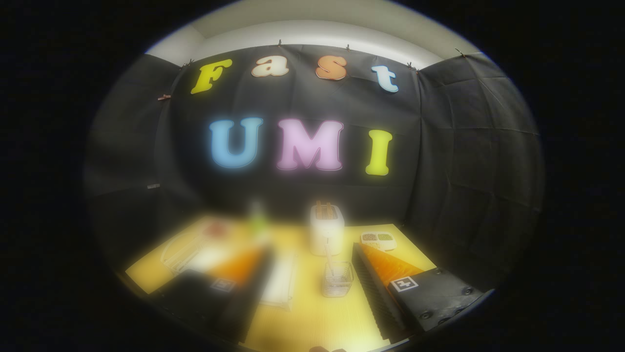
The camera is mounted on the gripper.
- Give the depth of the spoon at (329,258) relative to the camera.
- approximately 0.381 m
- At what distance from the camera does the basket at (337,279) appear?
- approximately 0.397 m
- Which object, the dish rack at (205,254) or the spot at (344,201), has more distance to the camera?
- the spot at (344,201)
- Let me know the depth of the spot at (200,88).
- approximately 0.658 m
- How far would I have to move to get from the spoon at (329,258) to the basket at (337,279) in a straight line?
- approximately 0.109 m
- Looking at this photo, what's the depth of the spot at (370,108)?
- approximately 0.822 m
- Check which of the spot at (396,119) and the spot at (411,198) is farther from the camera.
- the spot at (411,198)
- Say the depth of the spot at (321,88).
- approximately 0.768 m
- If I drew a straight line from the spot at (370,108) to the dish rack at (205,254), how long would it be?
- approximately 1.179 m
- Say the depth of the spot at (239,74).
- approximately 0.682 m
